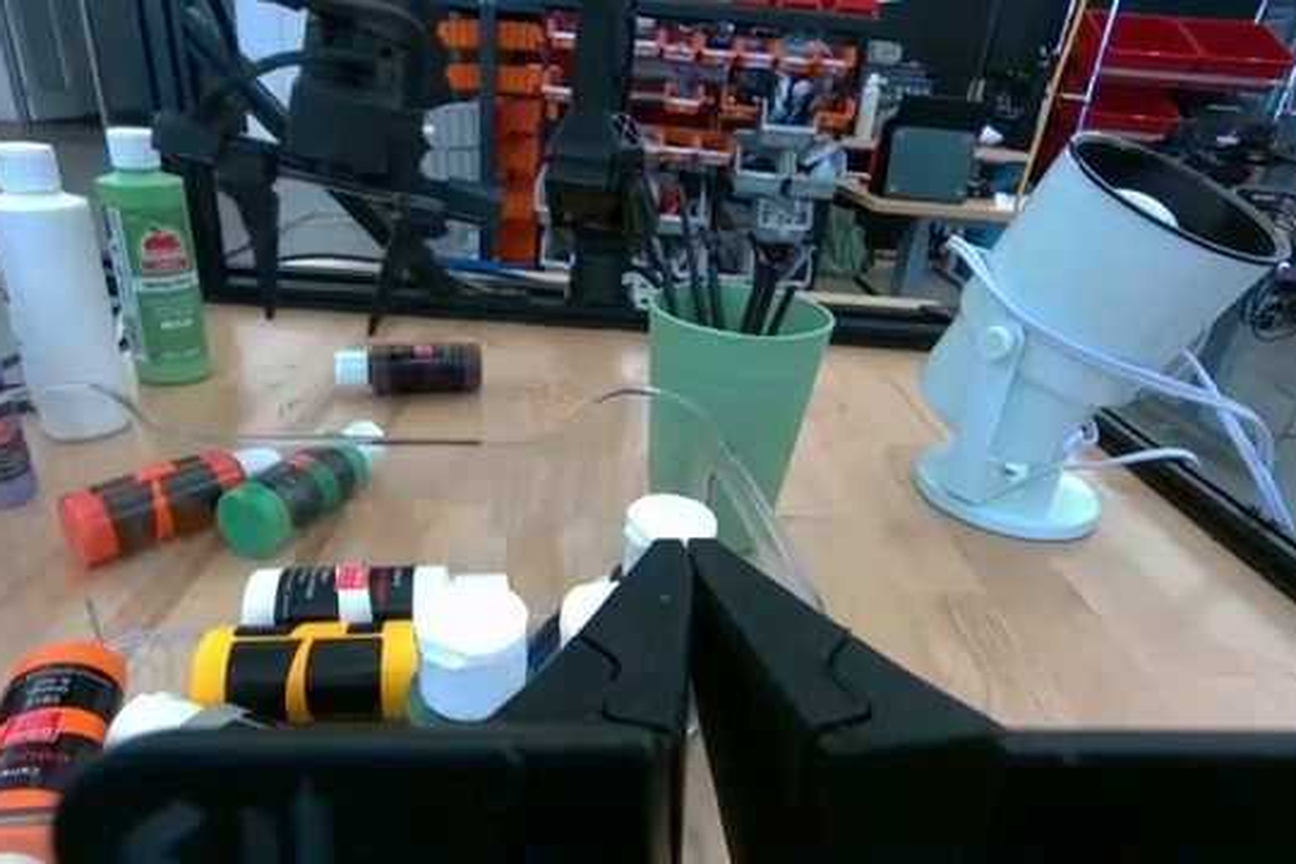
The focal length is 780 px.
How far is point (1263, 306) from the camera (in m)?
2.999
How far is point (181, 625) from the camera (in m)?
0.321
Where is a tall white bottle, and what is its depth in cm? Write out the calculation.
Pixel: (39, 229)
Opposite edges: (16, 142), (93, 434)
Size in pixels = √((93 − 16)² + (434 − 142)²) = 302 px
True size ≈ 16.0 cm
Distance = focal length × true size ÷ size in pixels = 780 × 16.0 ÷ 302 = 41.3 cm
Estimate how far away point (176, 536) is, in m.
0.375
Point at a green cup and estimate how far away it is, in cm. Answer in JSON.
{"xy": [742, 375], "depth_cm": 33.5}
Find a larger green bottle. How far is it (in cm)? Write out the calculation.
Pixel: (140, 193)
Opposite edges: (129, 127), (176, 382)
Size in pixels = √((176 − 129)² + (382 − 127)²) = 259 px
True size ≈ 16.1 cm
Distance = focal length × true size ÷ size in pixels = 780 × 16.1 ÷ 259 = 48.5 cm
